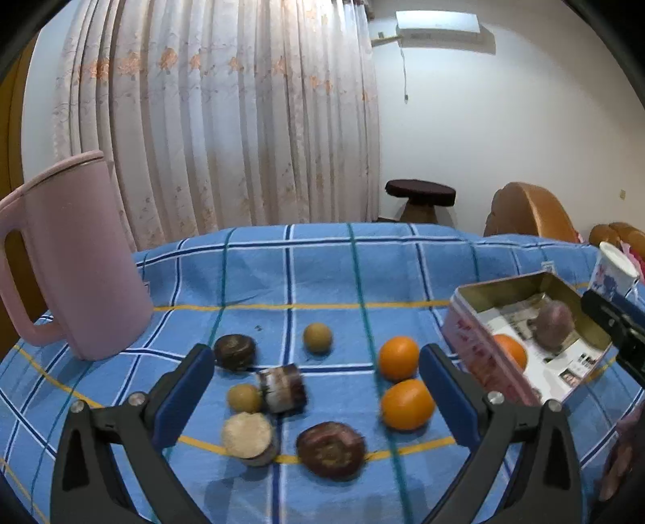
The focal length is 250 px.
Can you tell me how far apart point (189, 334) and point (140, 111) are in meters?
0.838

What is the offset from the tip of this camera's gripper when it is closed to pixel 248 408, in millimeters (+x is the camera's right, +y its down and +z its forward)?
(-46, 57, 18)

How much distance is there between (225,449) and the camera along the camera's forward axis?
131mm

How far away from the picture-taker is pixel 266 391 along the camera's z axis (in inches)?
5.84

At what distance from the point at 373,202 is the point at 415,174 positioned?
528mm

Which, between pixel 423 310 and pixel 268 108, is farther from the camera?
pixel 268 108

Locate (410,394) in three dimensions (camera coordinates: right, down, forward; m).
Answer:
(0.062, 0.077, 0.139)

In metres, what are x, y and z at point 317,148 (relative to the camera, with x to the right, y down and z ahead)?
(0.017, -0.823, 1.452)

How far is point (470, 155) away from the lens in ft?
5.855

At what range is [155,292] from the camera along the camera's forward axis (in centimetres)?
29.4

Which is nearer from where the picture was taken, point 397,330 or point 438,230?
point 397,330

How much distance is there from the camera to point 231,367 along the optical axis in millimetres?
187

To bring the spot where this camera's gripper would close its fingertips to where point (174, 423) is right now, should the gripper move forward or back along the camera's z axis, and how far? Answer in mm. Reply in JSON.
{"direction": "back", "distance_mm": 66}

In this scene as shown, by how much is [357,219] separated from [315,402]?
6.980 feet

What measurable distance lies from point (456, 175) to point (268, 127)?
1850mm

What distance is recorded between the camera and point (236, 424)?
0.417 ft

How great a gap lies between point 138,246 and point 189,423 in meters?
0.842

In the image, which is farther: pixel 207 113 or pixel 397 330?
pixel 207 113

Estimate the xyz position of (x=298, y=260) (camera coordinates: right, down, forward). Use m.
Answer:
(-0.020, -0.017, 0.284)

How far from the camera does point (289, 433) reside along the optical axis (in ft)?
0.483

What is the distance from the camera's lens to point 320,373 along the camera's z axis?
19.5 centimetres

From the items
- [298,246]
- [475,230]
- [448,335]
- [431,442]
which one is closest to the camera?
[431,442]

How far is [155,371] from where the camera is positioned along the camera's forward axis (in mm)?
184

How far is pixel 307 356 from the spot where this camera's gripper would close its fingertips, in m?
0.090

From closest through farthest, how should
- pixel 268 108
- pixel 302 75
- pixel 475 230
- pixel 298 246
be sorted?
pixel 298 246
pixel 268 108
pixel 302 75
pixel 475 230

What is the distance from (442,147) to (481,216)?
0.780 m

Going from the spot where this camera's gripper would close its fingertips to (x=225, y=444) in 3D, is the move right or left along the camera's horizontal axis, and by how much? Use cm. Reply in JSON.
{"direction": "left", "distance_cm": 5.3}
